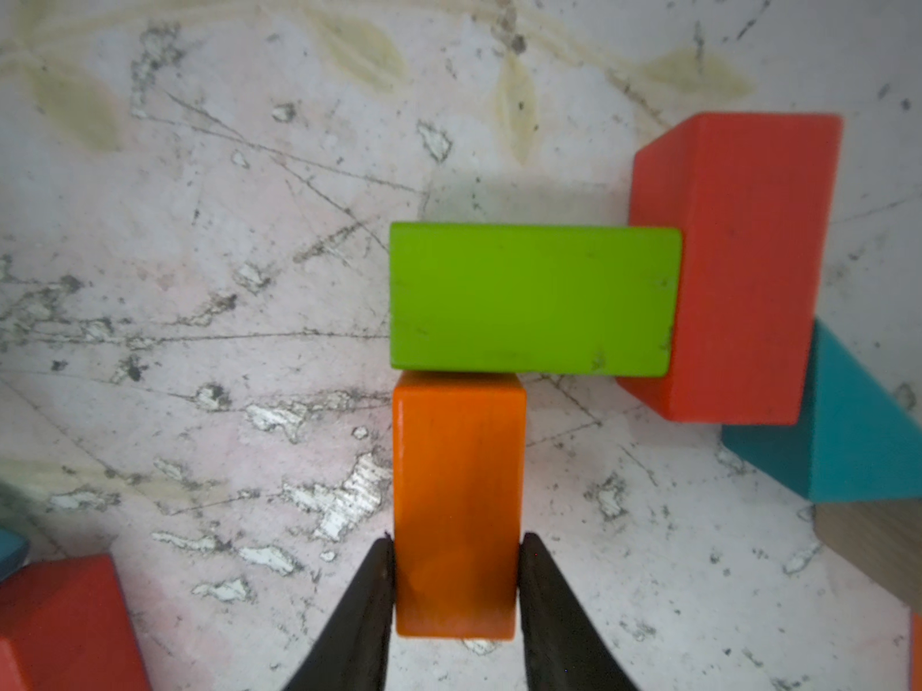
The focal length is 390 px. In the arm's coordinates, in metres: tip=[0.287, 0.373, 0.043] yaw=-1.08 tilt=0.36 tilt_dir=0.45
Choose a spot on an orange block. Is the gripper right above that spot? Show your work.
Orange block: at (457, 478)
Spot straight below the gripper: (454, 561)
Offset right in the image ≈ 0.001 m
Offset up in the image ≈ 0.022 m
Image right, in the arm's axes = (cos(yaw), sin(yaw)) = (cos(-1.08), sin(-1.08)) = (0.471, -0.882)
Image up, in the arm's axes = (-sin(yaw), cos(yaw)) = (0.882, 0.471)
Move = offset right × image right + offset up × image up = 0.001 × (0.471, -0.882) + 0.022 × (0.882, 0.471) = (0.020, 0.009) m
Target = tip + move = (0.287, 0.373) + (0.020, 0.009) = (0.307, 0.382) m
Distance to move = √(0.020² + 0.009²) = 0.022 m
Lined up (within 0.02 m)? 0.022 ≥ 0.02, so no
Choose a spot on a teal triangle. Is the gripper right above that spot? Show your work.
Teal triangle: at (855, 442)
Spot straight below the gripper: (454, 561)
Offset right in the image ≈ 0.088 m
Offset up in the image ≈ 0.030 m
Image right, in the arm's axes = (cos(yaw), sin(yaw)) = (cos(-1.08), sin(-1.08)) = (0.471, -0.882)
Image up, in the arm's axes = (-sin(yaw), cos(yaw)) = (0.882, 0.471)
Move = offset right × image right + offset up × image up = 0.088 × (0.471, -0.882) + 0.030 × (0.882, 0.471) = (0.068, -0.063) m
Target = tip + move = (0.287, 0.373) + (0.068, -0.063) = (0.355, 0.310) m
Distance to move = √(0.068² + (-0.063)²) = 0.093 m
Lined up (within 0.02 m)? 0.093 ≥ 0.02, so no
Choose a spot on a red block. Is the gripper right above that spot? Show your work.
Red block: at (735, 269)
Spot straight below the gripper: (454, 561)
Offset right in the image ≈ 0.058 m
Offset up in the image ≈ 0.066 m
Image right, in the arm's axes = (cos(yaw), sin(yaw)) = (cos(-1.08), sin(-1.08)) = (0.471, -0.882)
Image up, in the arm's axes = (-sin(yaw), cos(yaw)) = (0.882, 0.471)
Move = offset right × image right + offset up × image up = 0.058 × (0.471, -0.882) + 0.066 × (0.882, 0.471) = (0.086, -0.020) m
Target = tip + move = (0.287, 0.373) + (0.086, -0.020) = (0.373, 0.353) m
Distance to move = √(0.086² + (-0.020)²) = 0.088 m
Lined up (within 0.02 m)? 0.088 ≥ 0.02, so no
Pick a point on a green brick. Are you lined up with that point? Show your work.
Green brick: at (532, 300)
Spot straight below the gripper: (454, 561)
Offset right in the image ≈ 0.016 m
Offset up in the image ≈ 0.060 m
Image right, in the arm's axes = (cos(yaw), sin(yaw)) = (cos(-1.08), sin(-1.08)) = (0.471, -0.882)
Image up, in the arm's axes = (-sin(yaw), cos(yaw)) = (0.882, 0.471)
Move = offset right × image right + offset up × image up = 0.016 × (0.471, -0.882) + 0.060 × (0.882, 0.471) = (0.060, 0.014) m
Target = tip + move = (0.287, 0.373) + (0.060, 0.014) = (0.347, 0.387) m
Distance to move = √(0.060² + 0.014²) = 0.062 m
Lined up (within 0.02 m)? 0.062 ≥ 0.02, so no
